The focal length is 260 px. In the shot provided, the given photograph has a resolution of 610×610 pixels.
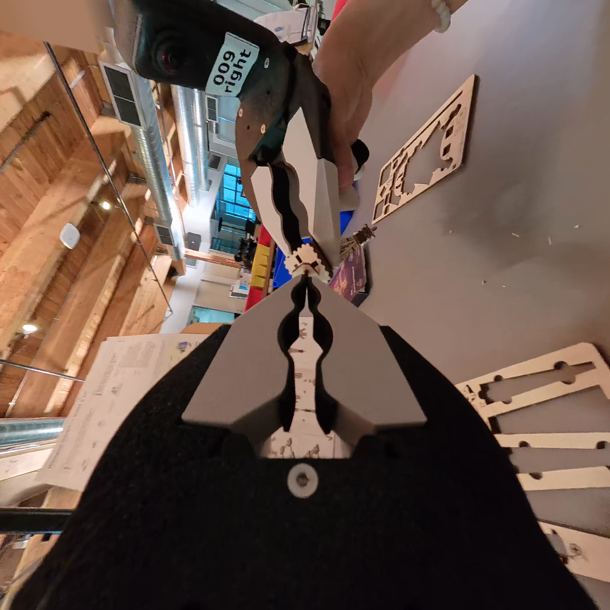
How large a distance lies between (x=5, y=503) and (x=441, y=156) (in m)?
4.637

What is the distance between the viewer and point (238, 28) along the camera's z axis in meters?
0.166

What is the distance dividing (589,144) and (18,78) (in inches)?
149.86

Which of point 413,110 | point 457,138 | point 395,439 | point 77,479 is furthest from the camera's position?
point 77,479

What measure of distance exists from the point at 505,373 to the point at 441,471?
0.139m

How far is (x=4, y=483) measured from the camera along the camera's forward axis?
266.1cm

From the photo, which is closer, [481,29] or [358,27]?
[358,27]

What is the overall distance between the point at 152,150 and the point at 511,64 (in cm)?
487.4

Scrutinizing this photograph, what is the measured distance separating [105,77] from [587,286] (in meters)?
4.472

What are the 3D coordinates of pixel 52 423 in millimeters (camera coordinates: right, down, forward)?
(-2867, 1343, 2903)

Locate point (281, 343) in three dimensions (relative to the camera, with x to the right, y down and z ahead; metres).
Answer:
(-0.008, 0.014, 0.092)

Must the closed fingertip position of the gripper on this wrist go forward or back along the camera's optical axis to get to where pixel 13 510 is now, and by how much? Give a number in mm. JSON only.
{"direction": "forward", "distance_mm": 465}

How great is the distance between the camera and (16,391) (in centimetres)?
332.8

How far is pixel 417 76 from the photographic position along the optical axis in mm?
347

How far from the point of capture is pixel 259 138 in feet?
0.624

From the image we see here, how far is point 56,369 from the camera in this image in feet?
11.702

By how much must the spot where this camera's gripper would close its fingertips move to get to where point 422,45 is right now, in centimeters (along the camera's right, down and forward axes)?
(16.2, -34.3, 20.0)

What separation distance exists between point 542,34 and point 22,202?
14.364ft

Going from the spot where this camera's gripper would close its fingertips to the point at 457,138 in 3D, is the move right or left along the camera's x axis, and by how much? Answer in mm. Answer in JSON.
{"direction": "right", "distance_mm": 143}

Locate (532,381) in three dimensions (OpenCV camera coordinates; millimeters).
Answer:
(130, 44, 146)

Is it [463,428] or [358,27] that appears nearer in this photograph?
[463,428]

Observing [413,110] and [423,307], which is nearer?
[423,307]

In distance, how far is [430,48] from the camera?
1.077ft

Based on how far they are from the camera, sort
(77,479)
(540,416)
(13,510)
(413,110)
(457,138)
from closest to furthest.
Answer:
(540,416) < (457,138) < (413,110) < (77,479) < (13,510)

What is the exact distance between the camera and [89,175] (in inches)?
133.91

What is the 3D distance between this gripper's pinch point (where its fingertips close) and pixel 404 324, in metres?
0.161

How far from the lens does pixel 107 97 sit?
3748 mm
